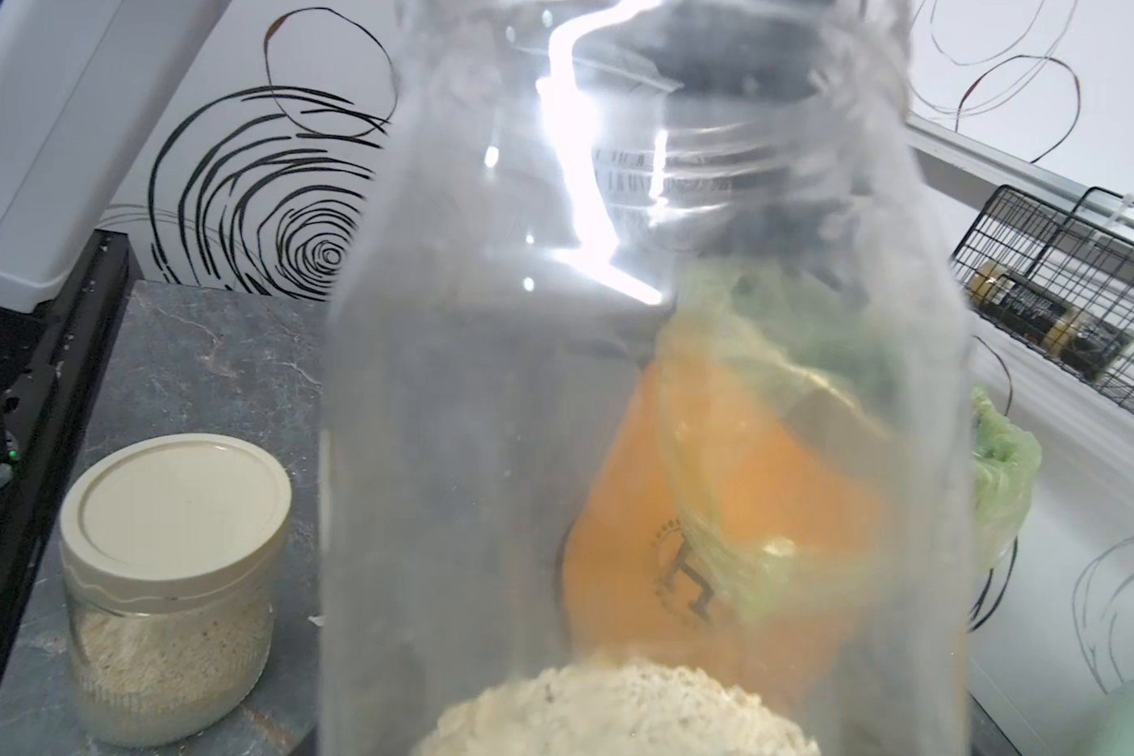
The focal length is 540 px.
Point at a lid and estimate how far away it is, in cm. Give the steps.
Location: (176, 508)
Opposite edges: (165, 436), (186, 608)
Span in the image = sqrt((186 - 165)^2 + (608 - 436)^2) = 173 px
Physical span: about 7.9 cm
Distance = focal length * physical span / span in the image = 540 * 7.9 / 173 = 24.7 cm
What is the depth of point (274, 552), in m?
0.249
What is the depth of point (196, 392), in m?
0.442
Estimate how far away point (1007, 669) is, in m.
0.560
